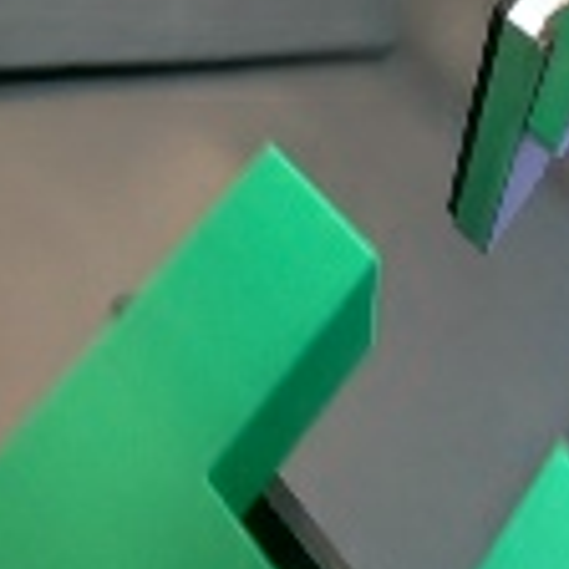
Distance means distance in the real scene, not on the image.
### How distant is the spot at pixel (93, 165) from the spot at pixel (215, 38)? Round it.
13 cm.

### From the camera, how far is the spot at pixel (104, 139)? Round it.
33 cm.

### am i right that the spot at pixel (480, 551) is further from camera than the spot at pixel (144, 190)
No.

### Let me know the depth of the spot at pixel (93, 165). Round it.
32 cm.

### Answer this for the image: the spot at pixel (546, 566) closer to the camera than the spot at pixel (546, 281)?
Yes.

### How far away from the viewer does the spot at pixel (215, 38) sit? Round it.
43 cm.

